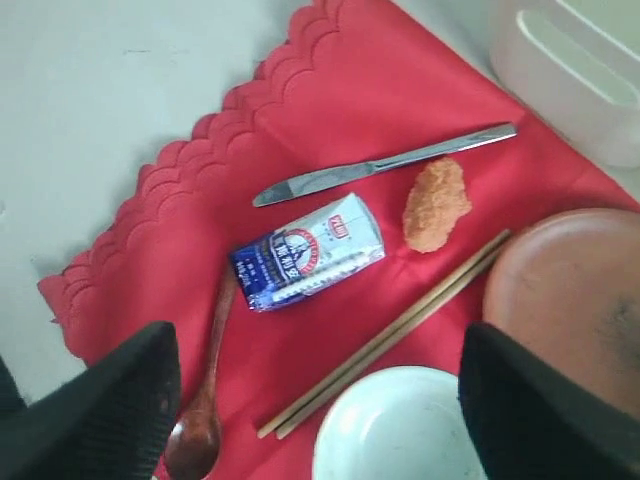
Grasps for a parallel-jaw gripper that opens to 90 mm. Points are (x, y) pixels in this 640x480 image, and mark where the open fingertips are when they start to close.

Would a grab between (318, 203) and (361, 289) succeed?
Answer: Yes

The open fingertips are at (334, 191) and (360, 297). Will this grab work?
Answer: Yes

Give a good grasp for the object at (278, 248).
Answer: [[296, 212], [332, 302]]

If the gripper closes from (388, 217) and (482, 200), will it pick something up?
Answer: No

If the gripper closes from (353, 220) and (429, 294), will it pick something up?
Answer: No

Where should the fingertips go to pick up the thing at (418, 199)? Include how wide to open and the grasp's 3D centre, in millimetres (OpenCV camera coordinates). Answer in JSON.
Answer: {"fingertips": [[397, 181], [472, 233]], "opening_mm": 66, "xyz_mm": [86, -10, 365]}

